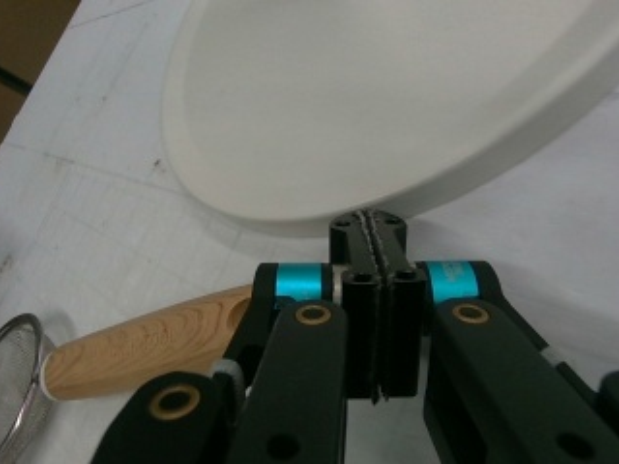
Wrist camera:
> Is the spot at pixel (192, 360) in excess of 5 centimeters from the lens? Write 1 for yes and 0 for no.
1
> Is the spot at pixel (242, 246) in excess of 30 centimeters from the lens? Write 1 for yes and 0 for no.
0
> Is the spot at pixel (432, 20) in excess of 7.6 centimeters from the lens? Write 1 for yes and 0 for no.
1
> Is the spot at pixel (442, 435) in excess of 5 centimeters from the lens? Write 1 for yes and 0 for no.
1
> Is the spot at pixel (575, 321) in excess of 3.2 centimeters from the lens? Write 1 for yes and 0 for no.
1
